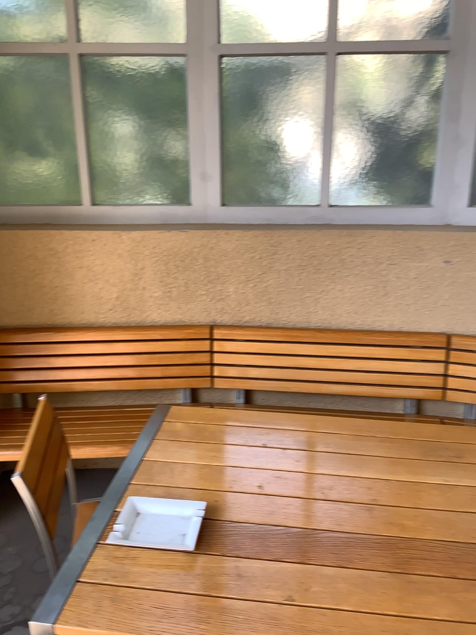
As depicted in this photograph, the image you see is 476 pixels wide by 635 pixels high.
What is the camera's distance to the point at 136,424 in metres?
2.31

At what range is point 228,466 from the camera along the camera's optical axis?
1.49 meters

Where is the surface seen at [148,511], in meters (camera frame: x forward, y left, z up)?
(1.28, 0.21, -0.49)

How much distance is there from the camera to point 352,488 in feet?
4.56

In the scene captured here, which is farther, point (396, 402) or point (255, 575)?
point (396, 402)

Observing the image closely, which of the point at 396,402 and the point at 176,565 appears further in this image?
the point at 396,402

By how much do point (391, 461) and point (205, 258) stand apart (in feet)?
4.27

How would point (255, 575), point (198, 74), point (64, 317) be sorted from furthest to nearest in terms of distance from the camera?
point (64, 317)
point (198, 74)
point (255, 575)

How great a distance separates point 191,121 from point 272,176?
1.48 ft

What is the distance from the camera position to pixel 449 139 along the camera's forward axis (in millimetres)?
2318

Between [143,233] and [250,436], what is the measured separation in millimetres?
1164

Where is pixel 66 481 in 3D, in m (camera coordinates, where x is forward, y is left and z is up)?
(2.56, 0.82, -0.83)

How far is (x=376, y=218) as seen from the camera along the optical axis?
8.00 feet

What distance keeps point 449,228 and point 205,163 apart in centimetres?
114

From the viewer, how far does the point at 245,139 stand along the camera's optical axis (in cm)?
247

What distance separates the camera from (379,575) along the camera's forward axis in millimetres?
1110

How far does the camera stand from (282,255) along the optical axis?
2428mm

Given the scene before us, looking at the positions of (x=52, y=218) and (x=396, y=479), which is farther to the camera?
(x=52, y=218)

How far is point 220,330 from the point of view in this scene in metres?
2.49

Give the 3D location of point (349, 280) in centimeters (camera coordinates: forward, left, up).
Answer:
(243, -52, 14)

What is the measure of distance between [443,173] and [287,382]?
118 centimetres

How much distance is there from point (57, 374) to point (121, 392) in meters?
0.31

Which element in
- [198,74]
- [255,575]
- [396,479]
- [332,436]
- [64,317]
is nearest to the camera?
[255,575]
